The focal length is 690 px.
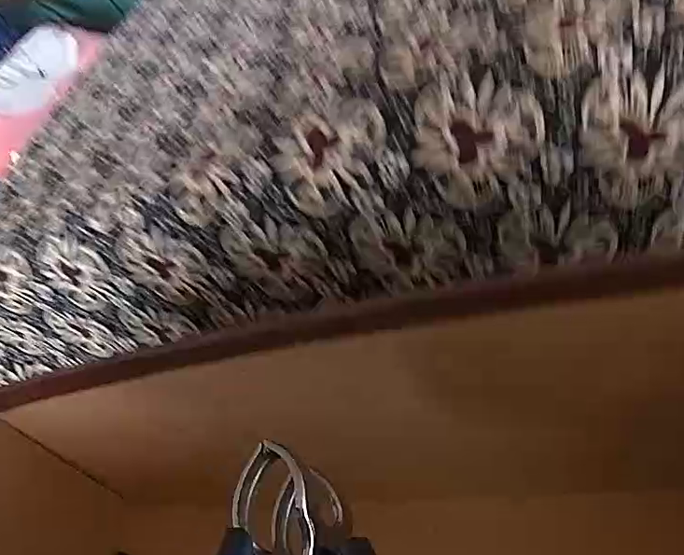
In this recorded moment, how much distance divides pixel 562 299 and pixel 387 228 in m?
0.088

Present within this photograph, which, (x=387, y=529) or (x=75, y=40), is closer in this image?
(x=387, y=529)

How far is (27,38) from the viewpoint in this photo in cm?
151.0

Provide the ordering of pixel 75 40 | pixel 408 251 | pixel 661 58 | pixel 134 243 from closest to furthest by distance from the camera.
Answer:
pixel 661 58
pixel 408 251
pixel 134 243
pixel 75 40

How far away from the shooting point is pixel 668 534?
0.641ft

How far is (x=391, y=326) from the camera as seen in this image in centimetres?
17.7

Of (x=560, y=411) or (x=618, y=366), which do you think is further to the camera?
(x=560, y=411)

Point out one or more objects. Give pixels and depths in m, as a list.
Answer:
- metal scissors (294, 510): 0.143 m

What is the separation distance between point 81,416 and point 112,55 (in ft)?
1.030

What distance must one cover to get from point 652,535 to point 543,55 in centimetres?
15.2

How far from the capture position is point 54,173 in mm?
344

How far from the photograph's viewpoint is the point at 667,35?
0.173 m

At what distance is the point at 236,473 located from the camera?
0.261 metres

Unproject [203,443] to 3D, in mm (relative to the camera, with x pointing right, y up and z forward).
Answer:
(-50, -60, 246)

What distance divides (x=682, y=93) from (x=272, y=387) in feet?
0.484

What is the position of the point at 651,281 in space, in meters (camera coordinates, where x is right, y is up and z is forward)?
(0.068, 0.001, 0.144)

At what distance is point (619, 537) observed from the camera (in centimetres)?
20.3

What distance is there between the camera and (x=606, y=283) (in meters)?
0.149
